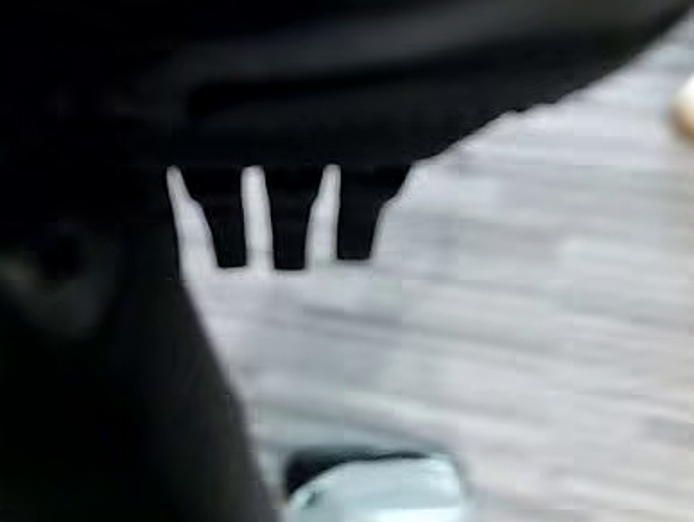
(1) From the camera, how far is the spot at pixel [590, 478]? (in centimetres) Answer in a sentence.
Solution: The spot at pixel [590, 478] has a depth from the camera of 58.9 centimetres.
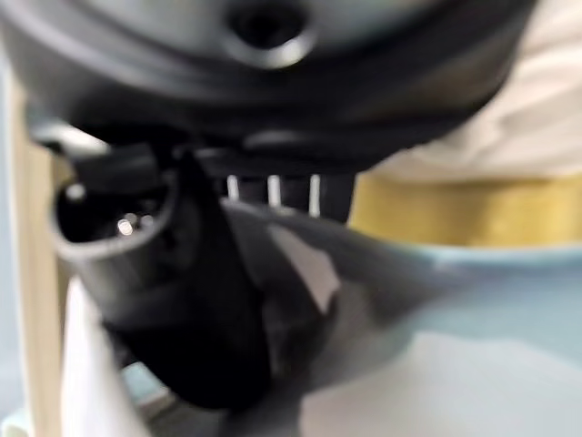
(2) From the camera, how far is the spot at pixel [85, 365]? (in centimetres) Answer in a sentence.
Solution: The spot at pixel [85, 365] has a depth from the camera of 6.1 centimetres.
